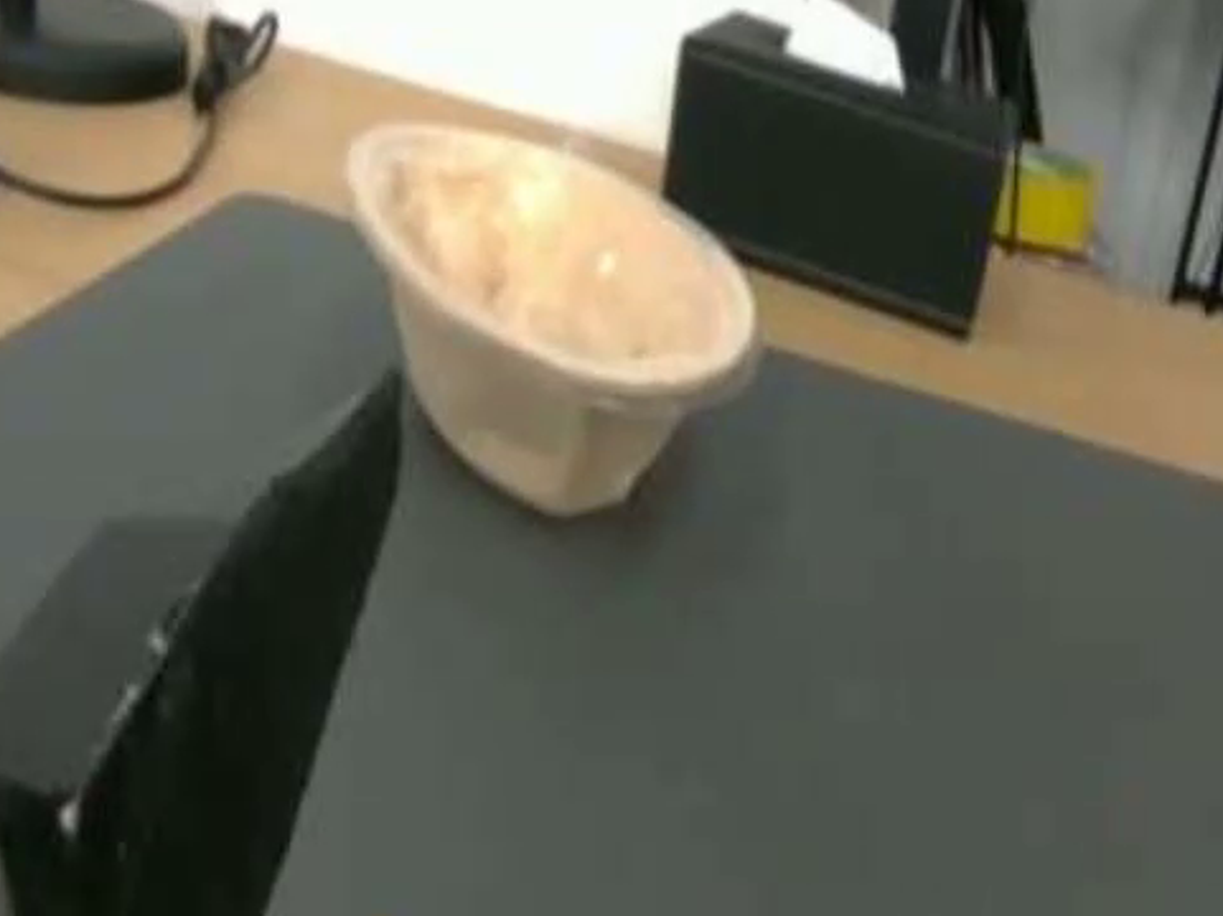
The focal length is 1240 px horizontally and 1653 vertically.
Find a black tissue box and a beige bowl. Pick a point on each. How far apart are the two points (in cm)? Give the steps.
Black tissue box: pixel (840, 184), depth ≈ 72.7 cm
Beige bowl: pixel (578, 388), depth ≈ 41.2 cm
Gap across the image ≈ 14.6 cm
Depth gap = 72.7 − 41.2 = 31.5 cm
Straight-line distance = √(gap across the image² + depth gap²) = √(14.6² + 31.5²) = 34.7 cm
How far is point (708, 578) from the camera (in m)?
0.465
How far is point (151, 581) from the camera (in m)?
0.095
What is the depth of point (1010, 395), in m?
0.683
